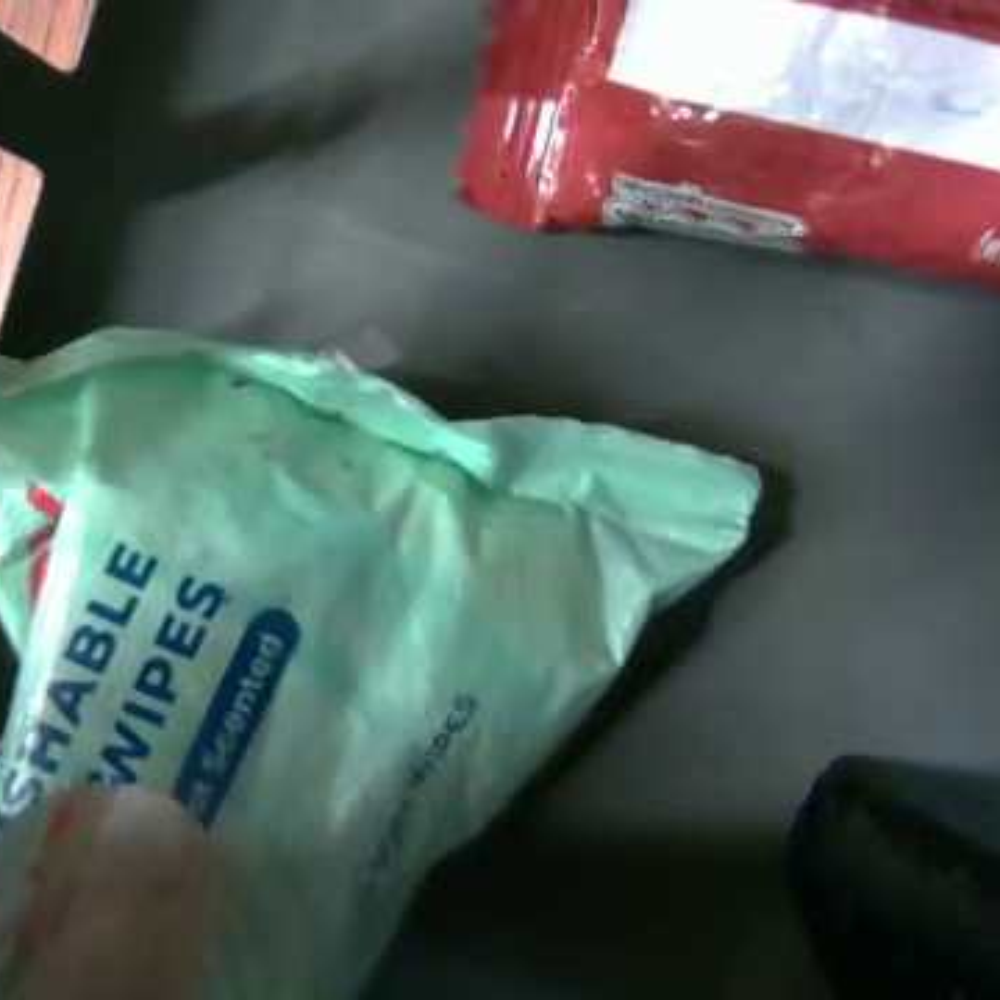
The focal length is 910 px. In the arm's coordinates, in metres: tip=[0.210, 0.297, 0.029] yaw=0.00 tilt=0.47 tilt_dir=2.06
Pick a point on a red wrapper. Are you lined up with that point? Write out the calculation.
Red wrapper: at (859, 126)
Where the gripper would land: (358, 820)
Offset right in the picture ≈ 0.045 m
Offset up in the picture ≈ 0.067 m
Picture right, in the arm's axes = (cos(yaw), sin(yaw)) = (cos(0.00), sin(0.00)) = (1.000, 0.000)
Picture up, in the arm's axes = (-sin(yaw), cos(yaw)) = (0.000, 1.000)
Move = offset right * picture right + offset up * picture up = 0.045 * (1.000, 0.000) + 0.067 * (0.000, 1.000) = (0.045, 0.067) m
Goal = tip + move = (0.210, 0.297) + (0.045, 0.067) = (0.255, 0.364) m
Distance to move = sqrt(0.045^2 + 0.067^2) = 0.081 m
Lined up (within 0.02 m)? 0.081 >= 0.02, so no
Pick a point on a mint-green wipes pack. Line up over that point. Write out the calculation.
Mint-green wipes pack: at (304, 668)
Where the gripper would land: (358, 820)
Offset right in the picture ≈ 0.001 m
Offset up in the picture ≈ 0.021 m
Picture right, in the arm's axes = (cos(yaw), sin(yaw)) = (cos(0.00), sin(0.00)) = (1.000, 0.000)
Picture up, in the arm's axes = (-sin(yaw), cos(yaw)) = (0.000, 1.000)
Move = offset right * picture right + offset up * picture up = 0.001 * (1.000, 0.000) + 0.021 * (0.000, 1.000) = (0.001, 0.021) m
Goal = tip + move = (0.210, 0.297) + (0.001, 0.021) = (0.211, 0.318) m
Distance to move = sqrt(0.001^2 + 0.021^2) = 0.021 m
Lined up before the move (within 0.02 m)? 0.021 >= 0.02, so no
